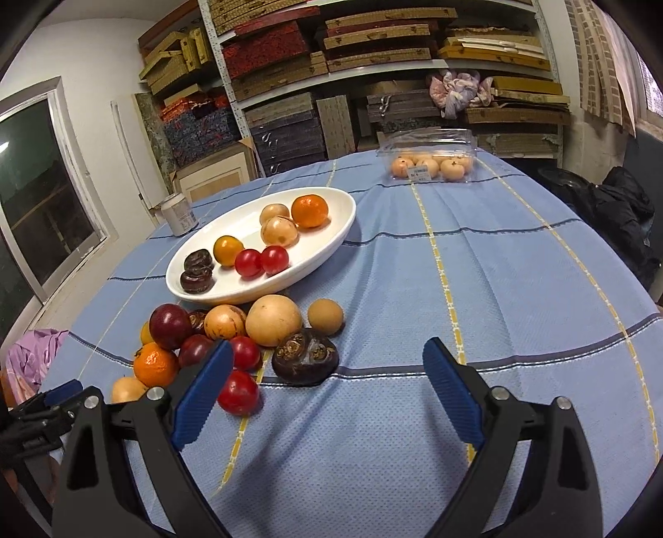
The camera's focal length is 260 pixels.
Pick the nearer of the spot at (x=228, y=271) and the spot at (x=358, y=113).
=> The spot at (x=228, y=271)
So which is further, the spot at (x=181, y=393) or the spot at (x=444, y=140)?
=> The spot at (x=444, y=140)
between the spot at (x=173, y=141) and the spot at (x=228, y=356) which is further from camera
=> The spot at (x=173, y=141)
